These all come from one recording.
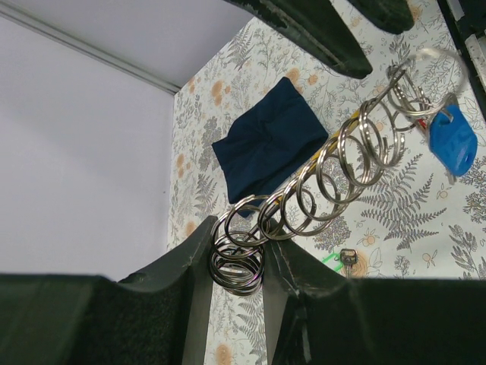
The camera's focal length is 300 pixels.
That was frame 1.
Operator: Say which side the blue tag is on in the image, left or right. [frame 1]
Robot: right
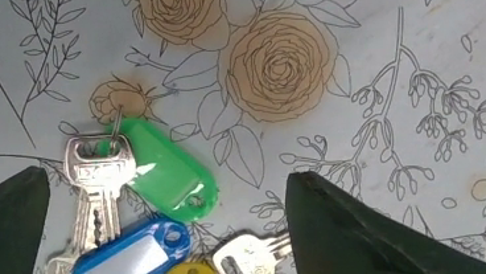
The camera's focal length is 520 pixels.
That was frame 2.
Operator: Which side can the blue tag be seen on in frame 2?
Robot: left
